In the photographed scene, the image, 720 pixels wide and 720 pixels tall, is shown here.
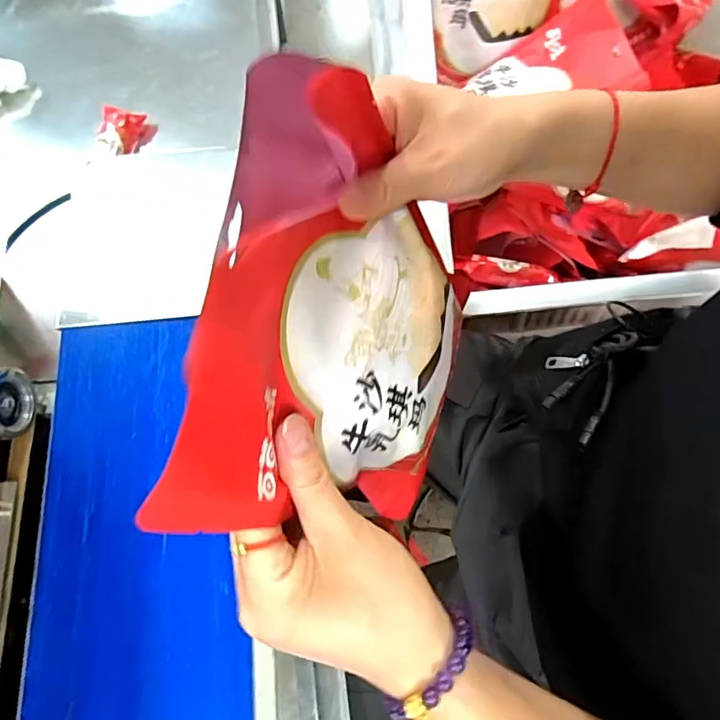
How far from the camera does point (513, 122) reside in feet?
0.85

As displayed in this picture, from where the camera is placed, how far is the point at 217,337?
166 mm

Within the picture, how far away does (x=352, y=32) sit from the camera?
156.5cm

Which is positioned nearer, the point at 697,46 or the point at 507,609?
the point at 507,609

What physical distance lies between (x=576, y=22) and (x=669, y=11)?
91 mm

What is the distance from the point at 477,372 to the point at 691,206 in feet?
0.77

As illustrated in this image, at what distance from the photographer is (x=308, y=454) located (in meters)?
0.22

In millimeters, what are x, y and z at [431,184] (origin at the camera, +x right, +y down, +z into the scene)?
(37, -91, 256)

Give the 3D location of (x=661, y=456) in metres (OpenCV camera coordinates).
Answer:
(0.149, 0.048, 0.242)

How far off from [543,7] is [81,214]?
24.31 inches

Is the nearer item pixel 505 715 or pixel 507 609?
pixel 505 715

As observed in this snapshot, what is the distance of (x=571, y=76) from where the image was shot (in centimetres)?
55.1

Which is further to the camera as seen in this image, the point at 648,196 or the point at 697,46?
the point at 697,46

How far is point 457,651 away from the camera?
213mm

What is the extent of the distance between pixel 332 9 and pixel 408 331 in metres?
1.69

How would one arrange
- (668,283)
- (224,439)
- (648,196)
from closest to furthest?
1. (224,439)
2. (648,196)
3. (668,283)

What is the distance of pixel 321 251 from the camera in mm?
236

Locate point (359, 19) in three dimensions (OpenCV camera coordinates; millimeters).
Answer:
(-1, -1087, 1574)

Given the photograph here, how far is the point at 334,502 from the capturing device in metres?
0.22

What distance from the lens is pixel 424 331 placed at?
281 mm

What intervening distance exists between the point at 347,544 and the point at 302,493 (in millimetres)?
29

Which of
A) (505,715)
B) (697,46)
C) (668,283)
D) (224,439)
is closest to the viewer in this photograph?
(224,439)
